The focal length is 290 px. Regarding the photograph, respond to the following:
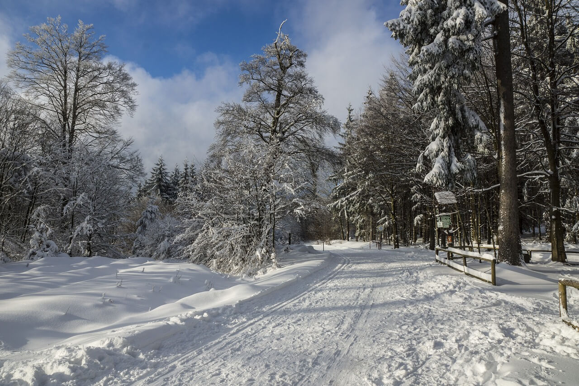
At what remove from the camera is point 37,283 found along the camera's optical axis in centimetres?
632

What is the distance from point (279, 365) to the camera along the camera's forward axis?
11.0 ft

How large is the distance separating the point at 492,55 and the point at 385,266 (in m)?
10.1

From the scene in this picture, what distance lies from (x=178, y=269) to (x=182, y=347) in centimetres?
481

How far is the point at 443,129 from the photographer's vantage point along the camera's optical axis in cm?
1149

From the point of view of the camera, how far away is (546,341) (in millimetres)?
3670

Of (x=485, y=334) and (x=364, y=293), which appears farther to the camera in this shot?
(x=364, y=293)

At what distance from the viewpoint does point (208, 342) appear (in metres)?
4.07

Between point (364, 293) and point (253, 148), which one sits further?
point (253, 148)

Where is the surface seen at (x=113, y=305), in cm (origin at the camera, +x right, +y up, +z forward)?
(-323, -206, 529)

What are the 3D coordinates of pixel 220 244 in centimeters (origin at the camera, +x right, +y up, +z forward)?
(-281, -210, 1177)

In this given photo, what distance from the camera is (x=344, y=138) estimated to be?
87.2ft

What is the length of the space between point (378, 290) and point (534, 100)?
394 inches

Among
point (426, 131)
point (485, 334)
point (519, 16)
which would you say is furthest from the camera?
point (426, 131)

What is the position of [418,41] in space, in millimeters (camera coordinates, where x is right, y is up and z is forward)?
(5080, 5982, 11383)

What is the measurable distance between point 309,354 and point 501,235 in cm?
853

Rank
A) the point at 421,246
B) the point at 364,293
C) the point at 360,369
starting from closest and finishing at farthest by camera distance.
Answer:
the point at 360,369 → the point at 364,293 → the point at 421,246

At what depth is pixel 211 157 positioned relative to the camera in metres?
15.7

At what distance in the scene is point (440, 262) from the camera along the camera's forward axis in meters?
11.1

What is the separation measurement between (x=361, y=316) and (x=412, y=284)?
3.18 metres

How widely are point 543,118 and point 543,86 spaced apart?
1232 mm

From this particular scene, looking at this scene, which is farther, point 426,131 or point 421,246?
point 421,246

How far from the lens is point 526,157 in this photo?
500 inches
